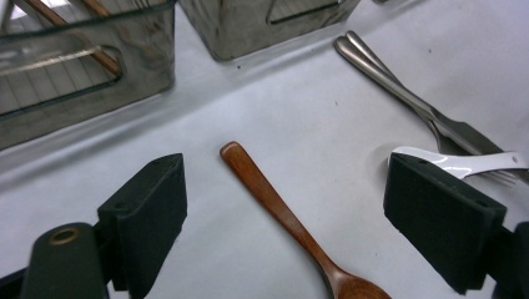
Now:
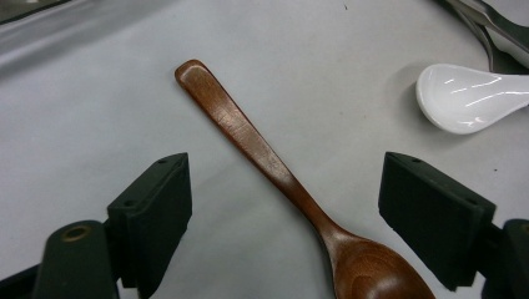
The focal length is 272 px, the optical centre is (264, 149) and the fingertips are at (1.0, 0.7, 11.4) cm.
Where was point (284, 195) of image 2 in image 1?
[297, 240]
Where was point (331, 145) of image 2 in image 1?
[329, 204]
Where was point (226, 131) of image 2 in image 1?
[256, 194]
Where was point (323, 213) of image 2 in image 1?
[326, 256]
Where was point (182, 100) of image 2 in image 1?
[223, 170]
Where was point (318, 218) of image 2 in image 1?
[323, 260]
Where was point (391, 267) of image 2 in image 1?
out of view
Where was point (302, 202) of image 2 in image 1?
[311, 247]
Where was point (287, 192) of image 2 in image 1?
[299, 239]
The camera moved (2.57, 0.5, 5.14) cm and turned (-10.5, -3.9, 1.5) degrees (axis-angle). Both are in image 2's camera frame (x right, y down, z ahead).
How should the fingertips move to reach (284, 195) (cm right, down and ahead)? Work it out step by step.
Match in image 1: (297, 240)
Lens distortion: small
Without the rotation = (297, 240) rotated by (10.5, 3.9, -1.5) degrees = (316, 187)
Shift in x = 316 - 284 = 32 px
Pixels from centre = 316 - 264 = 52 px
Depth = (focal length * move right - pixels from centre * move ahead) / shift = (272 * 2.57 - 52 * 5.14) / 32 = (699.04 - 267.28) / 32 = 431.76 / 32 = 13.5 cm
Right of the camera = (x - centre x) * depth / focal length = (284 - 264) * 13.5 / 272 = 1.0 cm
Down from the camera = (y - centre y) * depth / focal length = (195 - 149) * 13.5 / 272 = 2.3 cm
From the fingertips = (right, down, depth) - fingertips = (1.0, 2.3, 13.5) - (1.0, 0.7, 11.4) = (0.0, 1.6, 2.1) cm
Between the fingers? no
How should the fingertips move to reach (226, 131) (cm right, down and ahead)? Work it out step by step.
Match in image 1: (256, 194)
Lens distortion: small
Without the rotation = (256, 194) rotated by (10.5, 3.9, -1.5) degrees = (275, 144)
Shift in x = 275 - 226 = 49 px
Pixels from centre = 275 - 264 = 11 px
Depth = (focal length * move right - pixels from centre * move ahead) / shift = (272 * 2.57 - 11 * 5.14) / 49 = (699.04 - 56.54) / 49 = 642.5 / 49 = 13.1 cm
Right of the camera = (x - centre x) * depth / focal length = (226 - 264) * 13.1 / 272 = -1.8 cm
Down from the camera = (y - centre y) * depth / focal length = (131 - 149) * 13.1 / 272 = -0.9 cm
From the fingertips = (right, down, depth) - fingertips = (-1.8, -0.9, 13.1) - (1.0, 0.7, 11.4) = (-2.8, -1.6, 1.7) cm
Between the fingers? no
